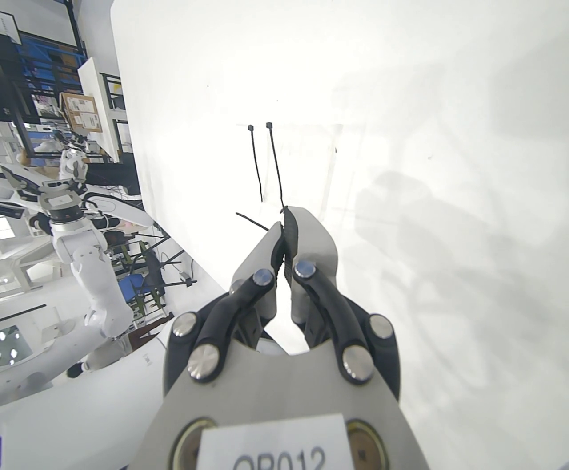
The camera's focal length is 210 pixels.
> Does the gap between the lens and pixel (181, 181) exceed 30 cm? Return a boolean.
True
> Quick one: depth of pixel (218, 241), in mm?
380 mm.
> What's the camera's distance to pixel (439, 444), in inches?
6.4 in.
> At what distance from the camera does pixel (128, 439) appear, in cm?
38.3 cm.
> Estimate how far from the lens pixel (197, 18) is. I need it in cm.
27.1 cm.
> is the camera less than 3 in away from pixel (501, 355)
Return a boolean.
False
